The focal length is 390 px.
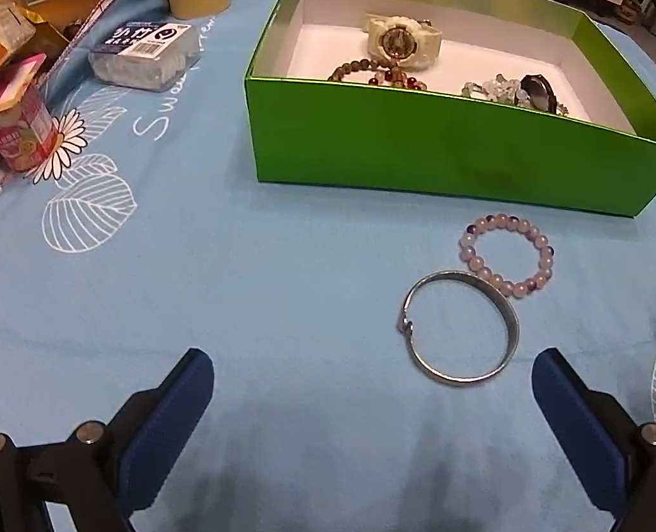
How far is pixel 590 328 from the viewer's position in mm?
188

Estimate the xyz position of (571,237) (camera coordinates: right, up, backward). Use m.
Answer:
(0.156, 0.017, -0.218)

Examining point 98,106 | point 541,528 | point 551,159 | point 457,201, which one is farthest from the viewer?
point 98,106

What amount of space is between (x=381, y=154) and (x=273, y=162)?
60 millimetres

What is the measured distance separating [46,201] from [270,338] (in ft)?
0.611

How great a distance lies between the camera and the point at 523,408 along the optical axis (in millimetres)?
168

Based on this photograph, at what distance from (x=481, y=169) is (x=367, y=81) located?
0.131m

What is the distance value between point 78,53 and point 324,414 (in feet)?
1.098

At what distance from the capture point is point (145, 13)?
0.297 meters

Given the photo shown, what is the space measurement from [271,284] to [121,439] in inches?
5.15

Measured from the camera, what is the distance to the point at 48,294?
0.186 meters

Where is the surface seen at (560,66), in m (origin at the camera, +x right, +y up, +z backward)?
(0.240, 0.209, -0.319)

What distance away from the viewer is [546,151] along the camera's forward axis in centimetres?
18.5

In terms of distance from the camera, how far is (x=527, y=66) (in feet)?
1.034

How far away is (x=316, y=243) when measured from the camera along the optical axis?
210 mm

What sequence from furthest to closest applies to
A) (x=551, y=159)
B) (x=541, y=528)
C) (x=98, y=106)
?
(x=98, y=106) → (x=551, y=159) → (x=541, y=528)

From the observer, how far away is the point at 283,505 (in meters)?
0.146

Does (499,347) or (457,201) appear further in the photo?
(457,201)

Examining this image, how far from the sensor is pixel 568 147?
0.180 meters

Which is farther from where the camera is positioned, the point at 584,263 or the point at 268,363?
the point at 584,263

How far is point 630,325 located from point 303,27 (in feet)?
1.192

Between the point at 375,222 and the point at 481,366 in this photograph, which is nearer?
the point at 481,366

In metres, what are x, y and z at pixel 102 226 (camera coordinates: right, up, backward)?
(-0.137, 0.021, -0.209)
